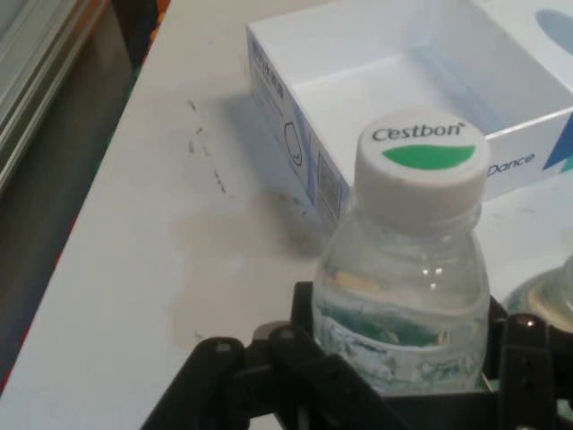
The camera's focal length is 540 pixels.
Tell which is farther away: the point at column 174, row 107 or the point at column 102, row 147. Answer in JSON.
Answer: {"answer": "point at column 102, row 147"}
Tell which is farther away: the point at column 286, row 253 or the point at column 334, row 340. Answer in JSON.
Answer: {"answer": "point at column 286, row 253"}
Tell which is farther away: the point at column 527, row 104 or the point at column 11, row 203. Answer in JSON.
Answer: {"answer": "point at column 11, row 203"}
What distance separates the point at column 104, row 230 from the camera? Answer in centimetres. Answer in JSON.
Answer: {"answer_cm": 43.1}
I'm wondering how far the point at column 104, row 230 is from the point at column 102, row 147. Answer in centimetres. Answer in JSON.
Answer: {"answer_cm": 58.3}
